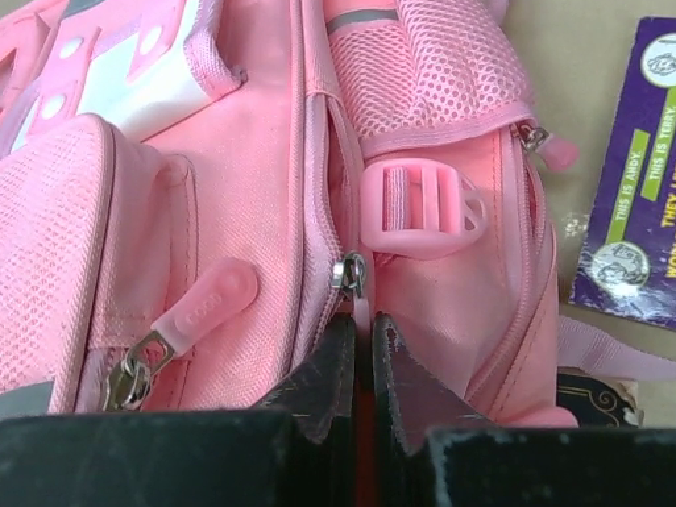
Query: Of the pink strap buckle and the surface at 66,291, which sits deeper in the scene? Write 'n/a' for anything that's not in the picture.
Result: The pink strap buckle
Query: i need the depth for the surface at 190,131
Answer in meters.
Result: Around 0.177 metres
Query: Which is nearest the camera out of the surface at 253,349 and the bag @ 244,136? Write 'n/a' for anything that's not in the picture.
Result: The surface at 253,349
